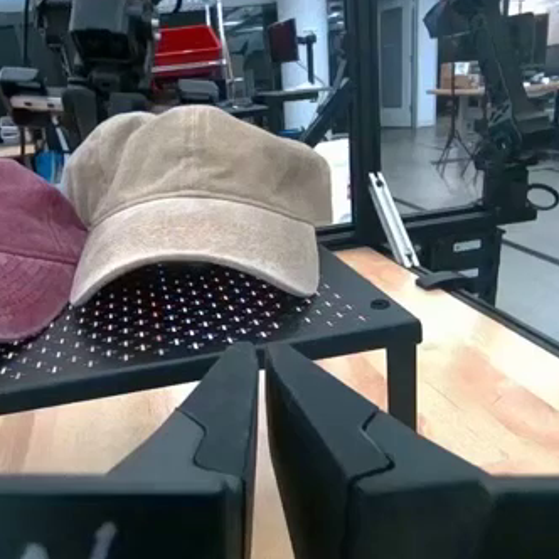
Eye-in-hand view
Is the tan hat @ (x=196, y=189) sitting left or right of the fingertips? Left.
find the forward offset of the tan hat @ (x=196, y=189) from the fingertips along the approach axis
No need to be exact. ~8 inches.
